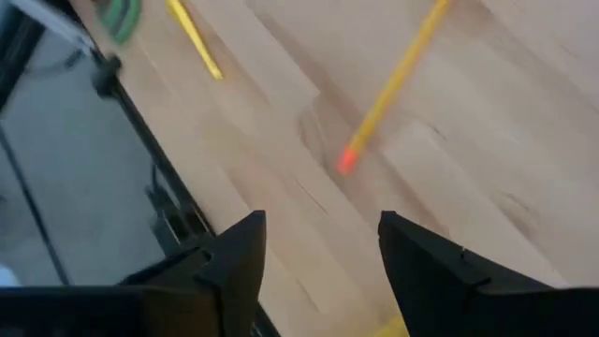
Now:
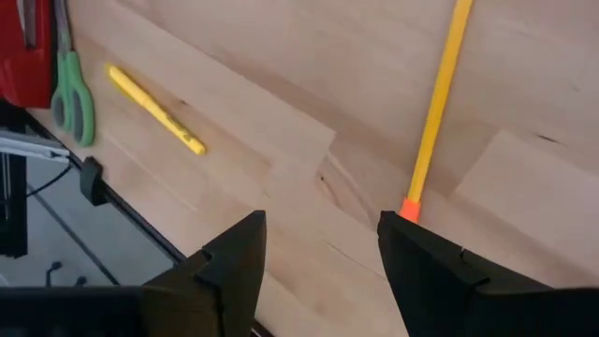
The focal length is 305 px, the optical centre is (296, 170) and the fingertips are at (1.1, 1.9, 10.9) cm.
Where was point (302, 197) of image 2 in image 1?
[281, 130]
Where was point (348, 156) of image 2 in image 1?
[322, 109]
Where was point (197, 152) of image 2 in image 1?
[215, 75]
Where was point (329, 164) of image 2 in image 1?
[308, 111]
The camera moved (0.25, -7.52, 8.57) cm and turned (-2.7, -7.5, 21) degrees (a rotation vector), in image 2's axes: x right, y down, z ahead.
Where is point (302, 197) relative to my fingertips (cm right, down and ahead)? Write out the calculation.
Same point in image 1: (281, 130)
Lens distortion: small
Corrected for the turn = (281, 130) rotated by (2.7, 7.5, -21) degrees = (304, 116)
Shift in y = 116 - 197 = -81 px
Pixels from centre = 116 - 170 = -54 px
Depth = (focal length * move down - pixels from centre * move ahead) / shift = (305 * (-7.52) - (-54) * 8.57) / (-81) = (-2293.6 - (-462.78)) / (-81) = -1830.82 / (-81) = 22.6 cm
Right of the camera = (x - centre x) * depth / focal length = (302 - 296) * 22.6 / 305 = 0.4 cm
Down from the camera = (y - centre y) * depth / focal length = (197 - 170) * 22.6 / 305 = 2.0 cm
From the fingertips = (right, down, depth) - fingertips = (0.4, 2.0, 22.6) - (1.1, 1.9, 10.9) = (-0.7, 0.1, 11.7) cm
Between the fingers? no
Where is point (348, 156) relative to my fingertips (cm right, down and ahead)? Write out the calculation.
Same point in image 1: (322, 109)
Lens distortion: small
Corrected for the turn = (322, 109) rotated by (2.7, 7.5, -21) degrees = (335, 80)
Shift in y = 80 - 156 = -76 px
Pixels from centre = 80 - 170 = -90 px
Depth = (focal length * move down - pixels from centre * move ahead) / shift = (305 * (-7.52) - (-90) * 8.57) / (-76) = (-2293.6 - (-771.3)) / (-76) = -1522.3 / (-76) = 20.0 cm
Right of the camera = (x - centre x) * depth / focal length = (348 - 296) * 20.0 / 305 = 3.4 cm
Down from the camera = (y - centre y) * depth / focal length = (156 - 170) * 20.0 / 305 = -0.9 cm
From the fingertips = (right, down, depth) - fingertips = (3.4, -0.9, 20.0) - (1.1, 1.9, 10.9) = (2.3, -2.8, 9.1) cm
Between the fingers? no
